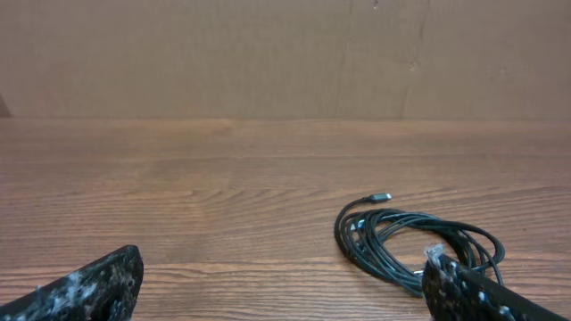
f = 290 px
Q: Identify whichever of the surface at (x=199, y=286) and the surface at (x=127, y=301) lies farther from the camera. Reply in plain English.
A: It would be the surface at (x=199, y=286).
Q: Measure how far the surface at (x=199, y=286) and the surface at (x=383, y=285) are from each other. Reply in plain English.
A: Estimated: 173 mm.
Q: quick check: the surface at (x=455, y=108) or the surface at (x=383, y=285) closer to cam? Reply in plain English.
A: I'd say the surface at (x=383, y=285).
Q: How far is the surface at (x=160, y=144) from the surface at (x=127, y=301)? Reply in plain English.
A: Close to 454 mm.
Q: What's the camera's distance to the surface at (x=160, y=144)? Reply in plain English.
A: Depth: 501 mm.
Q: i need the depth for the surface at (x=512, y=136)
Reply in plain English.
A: 570 mm from the camera.
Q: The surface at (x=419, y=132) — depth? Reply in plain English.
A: Roughly 574 mm.
